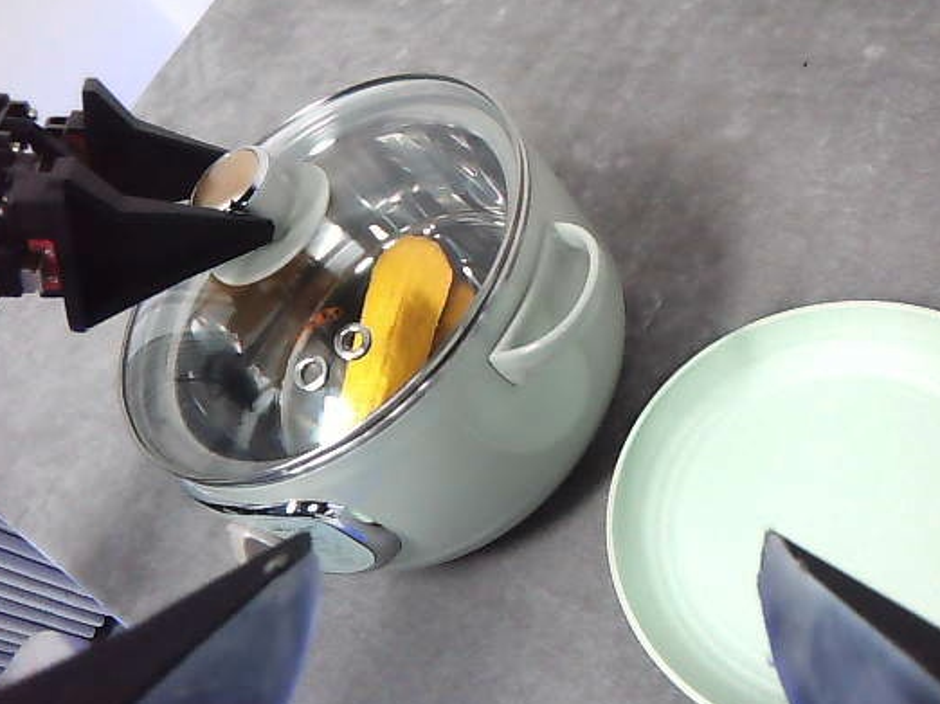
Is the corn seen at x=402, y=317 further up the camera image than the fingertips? yes
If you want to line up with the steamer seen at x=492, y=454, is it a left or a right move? left
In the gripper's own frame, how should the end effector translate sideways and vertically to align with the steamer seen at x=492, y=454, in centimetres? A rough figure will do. 2 cm left and 9 cm down
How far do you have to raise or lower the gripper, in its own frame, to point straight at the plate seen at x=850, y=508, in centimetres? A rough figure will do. 11 cm down
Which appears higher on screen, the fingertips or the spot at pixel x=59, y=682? the fingertips
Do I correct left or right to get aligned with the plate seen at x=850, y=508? right
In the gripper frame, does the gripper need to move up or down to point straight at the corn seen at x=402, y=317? down
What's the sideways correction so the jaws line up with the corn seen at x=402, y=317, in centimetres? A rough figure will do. 7 cm left
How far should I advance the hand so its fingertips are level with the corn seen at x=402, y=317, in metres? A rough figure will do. 0.30 m
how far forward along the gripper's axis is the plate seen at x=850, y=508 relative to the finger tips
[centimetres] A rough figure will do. 21 cm
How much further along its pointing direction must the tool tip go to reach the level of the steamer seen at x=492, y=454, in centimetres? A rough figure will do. 22 cm
